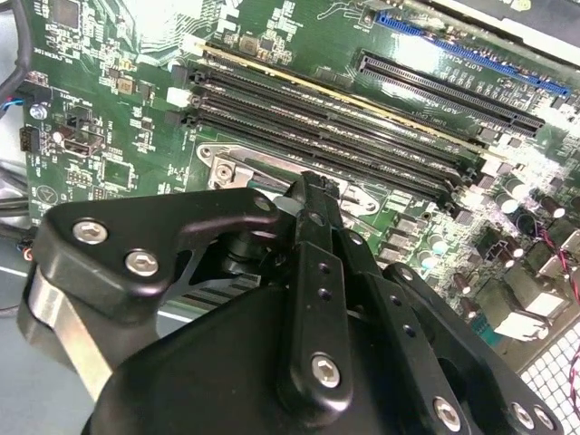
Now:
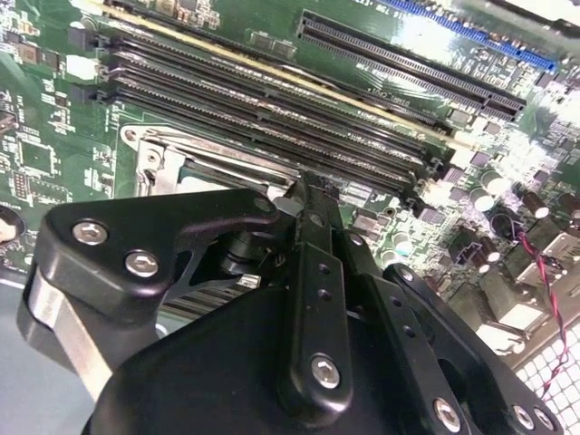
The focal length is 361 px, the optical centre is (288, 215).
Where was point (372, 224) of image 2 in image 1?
[412, 227]
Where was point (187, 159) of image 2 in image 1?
[254, 174]
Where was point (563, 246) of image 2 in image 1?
[577, 241]
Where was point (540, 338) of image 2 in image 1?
[562, 323]
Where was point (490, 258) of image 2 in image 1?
[515, 254]
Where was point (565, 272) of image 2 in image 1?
[579, 264]
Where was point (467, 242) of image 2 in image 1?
[494, 241]
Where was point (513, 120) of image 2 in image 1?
[534, 135]
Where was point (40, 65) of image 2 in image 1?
[133, 95]
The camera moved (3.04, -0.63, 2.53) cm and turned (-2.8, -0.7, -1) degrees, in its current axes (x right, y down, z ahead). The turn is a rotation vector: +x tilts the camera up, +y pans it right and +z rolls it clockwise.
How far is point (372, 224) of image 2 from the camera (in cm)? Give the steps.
Same point in image 1: (412, 227)
Lens distortion: small
With the camera's turn undone = (412, 227) rotated by (2.8, 0.7, 1) degrees = (417, 212)
Shift in x = 417 - 372 = 45 px
Pixels from centre = 417 - 288 = 129 px
Depth = (focal length · move right - pixels from centre · move ahead) / shift = (361 · 3.04 - 129 · 2.53) / 45 = (1097.44 - 326.37) / 45 = 771.07 / 45 = 17.1 cm
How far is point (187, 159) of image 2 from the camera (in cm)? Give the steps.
Same point in image 1: (254, 174)
Lens distortion: small
With the camera's turn undone = (254, 174) rotated by (2.8, 0.7, 1) degrees = (259, 156)
Shift in x = 259 - 187 = 72 px
Pixels from centre = 259 - 288 = -29 px
Depth = (focal length · move right - pixels from centre · move ahead) / shift = (361 · 3.04 - (-29) · 2.53) / 72 = (1097.44 - (-73.37)) / 72 = 1170.81 / 72 = 16.3 cm
